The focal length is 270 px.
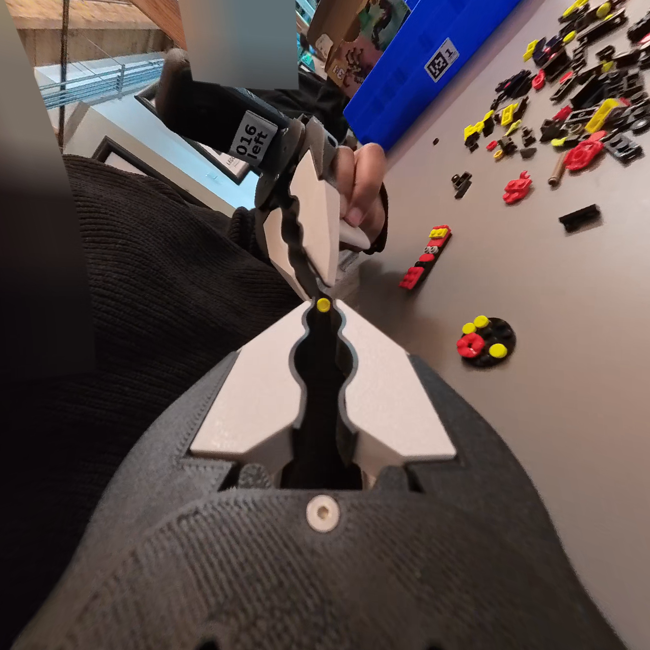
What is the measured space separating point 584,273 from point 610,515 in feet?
0.364

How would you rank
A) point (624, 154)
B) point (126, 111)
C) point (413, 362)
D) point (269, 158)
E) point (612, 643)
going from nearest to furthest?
1. point (612, 643)
2. point (413, 362)
3. point (624, 154)
4. point (269, 158)
5. point (126, 111)

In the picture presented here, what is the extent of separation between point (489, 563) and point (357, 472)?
0.179m

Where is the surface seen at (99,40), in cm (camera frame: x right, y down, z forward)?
(-282.8, -357.1, 341.8)

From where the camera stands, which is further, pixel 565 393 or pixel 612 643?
pixel 565 393

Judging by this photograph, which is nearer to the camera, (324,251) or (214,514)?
(214,514)

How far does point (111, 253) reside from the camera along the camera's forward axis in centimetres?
21.4

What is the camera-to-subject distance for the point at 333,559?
0.044 meters

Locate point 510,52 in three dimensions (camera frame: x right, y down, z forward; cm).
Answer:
(21.4, -31.5, 31.5)

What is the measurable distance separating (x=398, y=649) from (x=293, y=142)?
0.240 m

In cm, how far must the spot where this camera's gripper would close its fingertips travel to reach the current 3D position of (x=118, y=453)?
16.2

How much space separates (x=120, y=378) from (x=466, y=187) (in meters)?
0.328

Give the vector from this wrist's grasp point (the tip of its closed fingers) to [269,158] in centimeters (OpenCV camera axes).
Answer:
(-4.6, -12.6, 7.8)

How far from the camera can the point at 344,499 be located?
52 millimetres

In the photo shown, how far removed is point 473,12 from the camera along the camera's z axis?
0.364 metres

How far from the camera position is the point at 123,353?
194 mm

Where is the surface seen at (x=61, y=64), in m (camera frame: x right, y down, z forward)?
(-2.772, -2.737, 2.869)

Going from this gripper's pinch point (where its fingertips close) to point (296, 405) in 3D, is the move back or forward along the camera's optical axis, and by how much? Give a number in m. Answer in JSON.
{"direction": "back", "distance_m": 0.077}

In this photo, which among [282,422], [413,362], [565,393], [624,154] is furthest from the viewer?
[624,154]

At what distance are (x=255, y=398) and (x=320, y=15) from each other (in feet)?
2.279

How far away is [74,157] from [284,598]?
1.283ft

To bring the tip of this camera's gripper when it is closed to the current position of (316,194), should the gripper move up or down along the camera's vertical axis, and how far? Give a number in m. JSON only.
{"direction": "up", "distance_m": 0.063}

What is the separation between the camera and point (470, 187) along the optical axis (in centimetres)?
25.5

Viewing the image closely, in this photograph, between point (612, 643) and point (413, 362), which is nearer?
point (612, 643)

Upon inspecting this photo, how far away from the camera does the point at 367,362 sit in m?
0.091

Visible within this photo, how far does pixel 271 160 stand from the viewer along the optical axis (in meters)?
0.227

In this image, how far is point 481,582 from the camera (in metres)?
0.042
